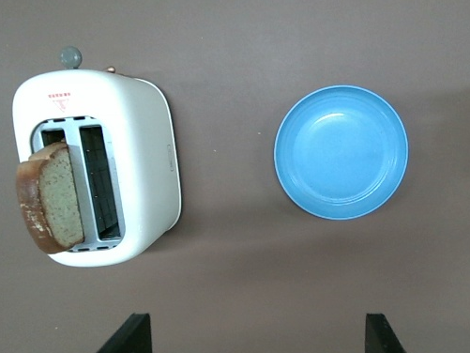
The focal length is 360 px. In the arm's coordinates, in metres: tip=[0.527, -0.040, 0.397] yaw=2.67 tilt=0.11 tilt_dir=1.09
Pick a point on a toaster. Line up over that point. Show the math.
Toaster: at (139, 151)
Going straight down, the gripper lands at: (276, 172)
Gap right in the picture ≈ -0.150 m
Gap up in the picture ≈ 0.052 m
Picture right, in the arm's axes = (cos(yaw), sin(yaw)) = (cos(2.67), sin(2.67)) = (-0.891, 0.454)
Picture up, in the arm's axes = (-sin(yaw), cos(yaw)) = (-0.454, -0.891)
Move = gap right · picture right + gap up · picture up = -0.150 · (-0.891, 0.454) + 0.052 · (-0.454, -0.891) = (0.110, -0.114) m
New position = tip + move = (0.527, -0.040) + (0.110, -0.114) = (0.637, -0.154) m
Distance to move = √(0.110² + (-0.114)²) = 0.158 m
Lined up before moving (within 0.02 m)? 0.158 ≥ 0.02, so no
